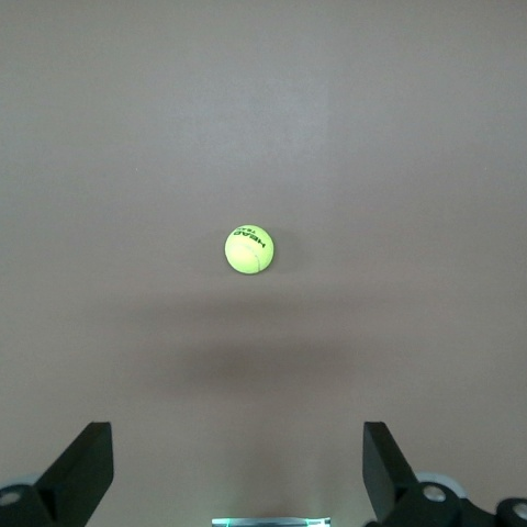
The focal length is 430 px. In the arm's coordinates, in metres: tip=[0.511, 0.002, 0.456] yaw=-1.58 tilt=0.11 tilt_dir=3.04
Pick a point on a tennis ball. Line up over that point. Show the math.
Tennis ball: at (248, 247)
Where the gripper would land: (261, 253)
Error right in the image ≈ -0.016 m
Error up in the image ≈ 0.009 m
Image right, in the arm's axes = (cos(yaw), sin(yaw)) = (cos(-1.58), sin(-1.58)) = (-0.009, -1.000)
Image up, in the arm's axes = (-sin(yaw), cos(yaw)) = (1.000, -0.009)
Move = error right * image right + error up * image up = -0.016 * (-0.009, -1.000) + 0.009 * (1.000, -0.009) = (0.009, 0.016) m
New position = tip + move = (0.511, 0.002) + (0.009, 0.016) = (0.520, 0.018) m
Length of the move = sqrt(0.009^2 + 0.016^2) = 0.018 m
Lined up to begin with (within 0.02 m)? 0.018 < 0.02, so yes
